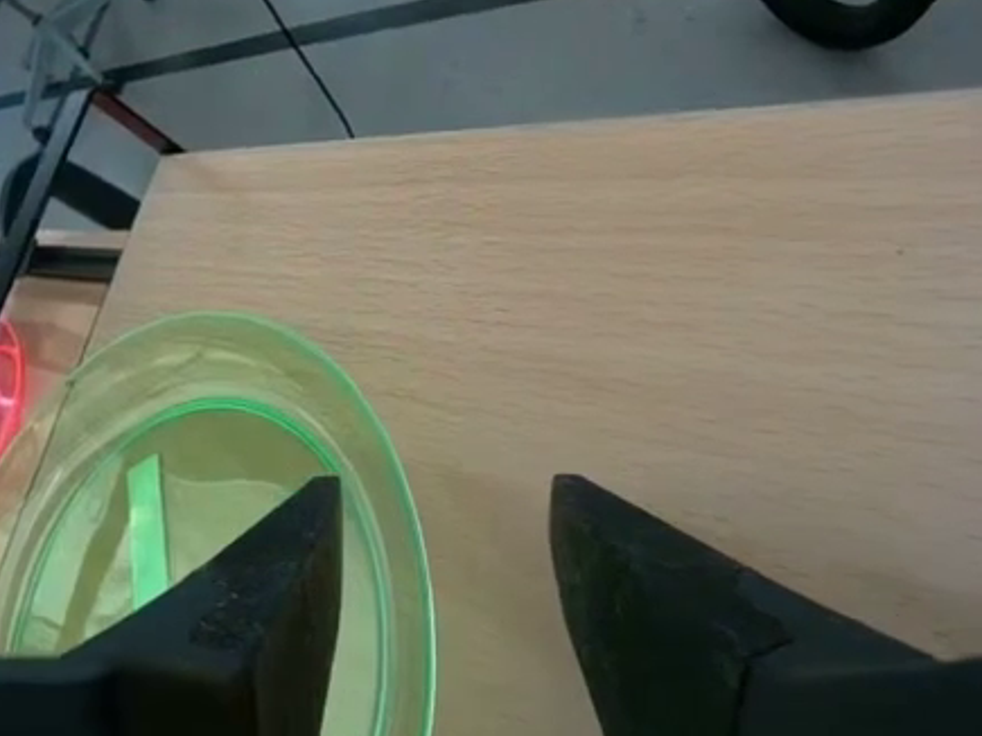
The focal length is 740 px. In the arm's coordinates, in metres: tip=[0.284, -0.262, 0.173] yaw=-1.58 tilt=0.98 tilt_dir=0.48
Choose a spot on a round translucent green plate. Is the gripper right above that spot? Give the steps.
Round translucent green plate: at (206, 414)
Spot straight below the gripper: (536, 542)
Gap right in the picture ≈ -0.080 m
Gap up in the picture ≈ 0.041 m
Picture right, in the arm's axes = (cos(yaw), sin(yaw)) = (cos(-1.58), sin(-1.58)) = (-0.009, -1.000)
Picture up, in the arm's axes = (-sin(yaw), cos(yaw)) = (1.000, -0.009)
Move = gap right × picture right + gap up × picture up = -0.080 × (-0.009, -1.000) + 0.041 × (1.000, -0.009) = (0.042, 0.080) m
Goal = tip + move = (0.284, -0.262) + (0.042, 0.080) = (0.326, -0.182) m
Length of the move = √(0.042² + 0.080²) = 0.090 m
Lined up (within 0.02 m)? 0.090 ≥ 0.02, so no
